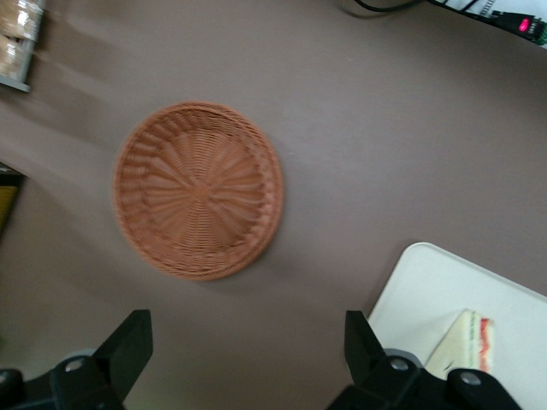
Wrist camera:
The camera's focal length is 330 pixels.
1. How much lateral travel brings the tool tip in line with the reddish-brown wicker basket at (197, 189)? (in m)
left 0.123
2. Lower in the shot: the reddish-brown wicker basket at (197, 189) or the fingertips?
the fingertips
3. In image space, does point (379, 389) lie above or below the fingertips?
below
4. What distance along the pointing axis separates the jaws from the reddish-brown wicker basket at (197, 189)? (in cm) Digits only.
43.2
